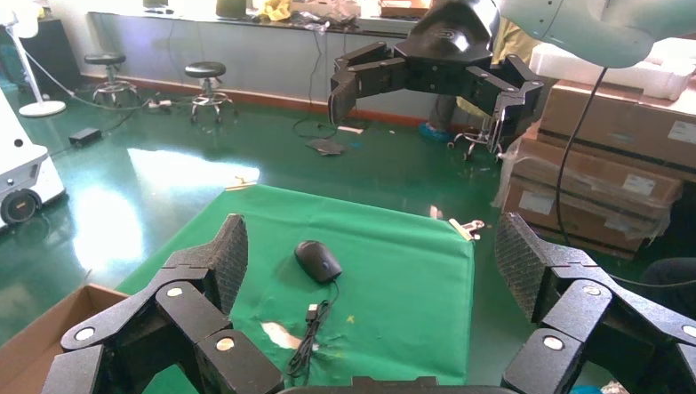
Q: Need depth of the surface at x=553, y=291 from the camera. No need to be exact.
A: About 11 centimeters.
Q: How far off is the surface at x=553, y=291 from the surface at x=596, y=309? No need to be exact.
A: About 2 centimeters.
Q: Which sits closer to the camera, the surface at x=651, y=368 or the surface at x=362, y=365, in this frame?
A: The surface at x=651, y=368.
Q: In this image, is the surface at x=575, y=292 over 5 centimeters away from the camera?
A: Yes.
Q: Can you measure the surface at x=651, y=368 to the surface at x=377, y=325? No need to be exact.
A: About 54 centimeters.
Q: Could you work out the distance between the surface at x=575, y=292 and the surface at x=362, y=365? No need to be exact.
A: About 50 centimeters.
